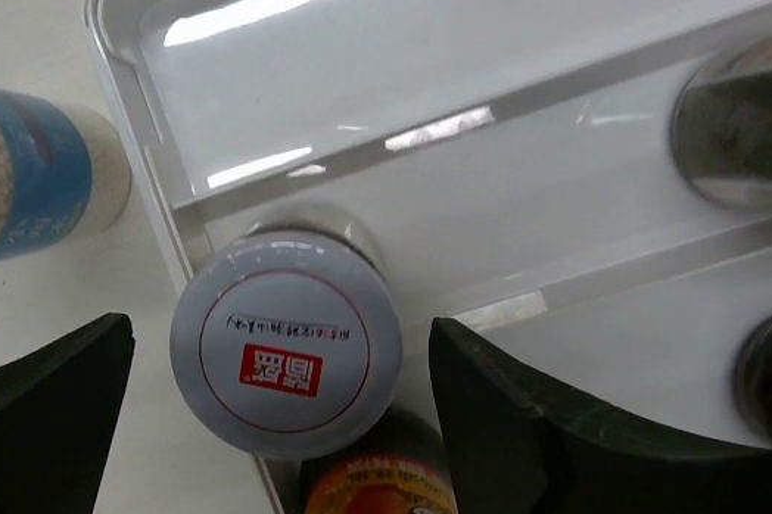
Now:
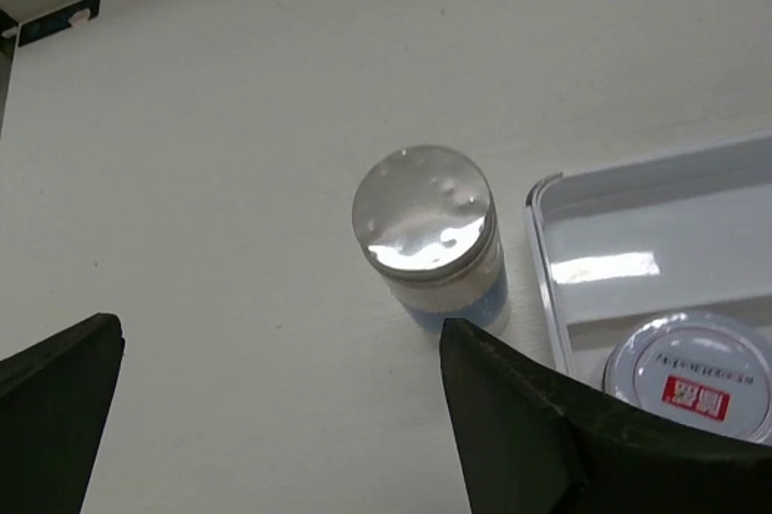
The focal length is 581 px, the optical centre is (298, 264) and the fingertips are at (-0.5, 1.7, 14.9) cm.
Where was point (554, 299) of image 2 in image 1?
[152, 171]
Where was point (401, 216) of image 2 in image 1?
out of view
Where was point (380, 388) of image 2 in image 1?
out of view
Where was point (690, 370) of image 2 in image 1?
[271, 332]
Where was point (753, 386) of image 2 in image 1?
[350, 342]
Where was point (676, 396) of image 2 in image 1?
[258, 372]
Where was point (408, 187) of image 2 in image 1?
out of view
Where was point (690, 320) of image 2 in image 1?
[269, 258]
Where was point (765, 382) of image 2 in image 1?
[364, 333]
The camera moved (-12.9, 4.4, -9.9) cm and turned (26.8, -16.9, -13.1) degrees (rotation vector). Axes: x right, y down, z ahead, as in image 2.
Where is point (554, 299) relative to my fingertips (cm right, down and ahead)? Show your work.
Same point in image 1: (152, 171)
Lens distortion: small
Without the rotation = (152, 171) rotated by (-26.8, 16.9, 13.1) degrees = (319, 436)
Shift in x = 319 - 554 = -235 px
Pixels from centre = 319 - 298 = 21 px
Depth = (focal length * move right - pixels from centre * move ahead) / shift = (581 * (-12.9) - 21 * (-9.9)) / (-235) = (-7494.9 - (-207.9)) / (-235) = -7287 / (-235) = 31.0 cm
Right of the camera = (x - centre x) * depth / focal length = (554 - 298) * 31.0 / 581 = 13.7 cm
Down from the camera = (y - centre y) * depth / focal length = (299 - 264) * 31.0 / 581 = 1.9 cm
Offset = (right, down, depth) - fingertips = (13.7, 1.9, 31.0) - (-0.5, 1.7, 14.9) = (14.2, 0.2, 16.1) cm
Would closing now pinch that exact spot? no
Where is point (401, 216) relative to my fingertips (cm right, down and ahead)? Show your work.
Same point in image 1: out of view, so can't triangulate
Depth by eye ≈ 23.6 cm
Right of the camera = (x - centre x) * depth / focal length = (401 - 298) * 23.6 / 581 = 4.2 cm
Down from the camera = (y - centre y) * depth / focal length = (216 - 264) * 23.6 / 581 = -1.9 cm
Offset = (right, down, depth) - fingertips = (4.2, -1.9, 23.6) - (-0.5, 1.7, 14.9) = (4.7, -3.6, 8.7) cm
Would closing now pinch that exact spot? no
